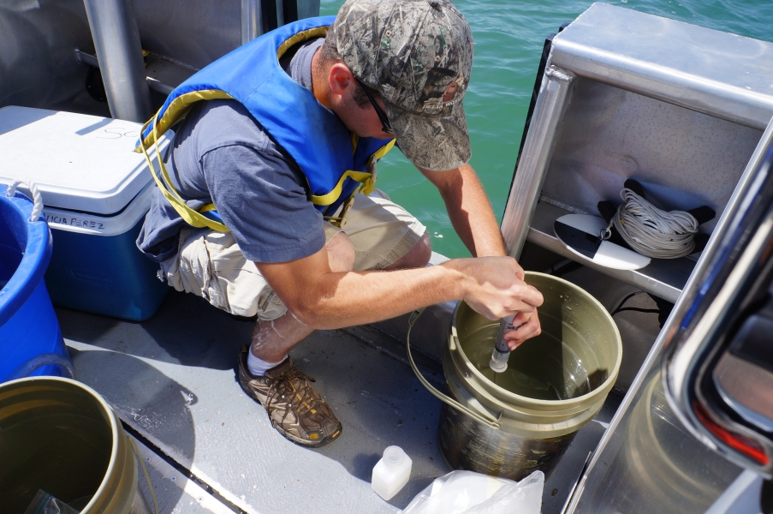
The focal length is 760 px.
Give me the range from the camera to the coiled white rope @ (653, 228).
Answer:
about 54.6 in
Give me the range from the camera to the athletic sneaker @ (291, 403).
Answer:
about 60.9 in
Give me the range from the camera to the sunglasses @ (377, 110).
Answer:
about 48.4 in
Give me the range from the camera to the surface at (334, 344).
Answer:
about 68.7 in
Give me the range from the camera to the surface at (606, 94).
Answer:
about 55.0 in
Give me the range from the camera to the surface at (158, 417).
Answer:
about 60.8 in
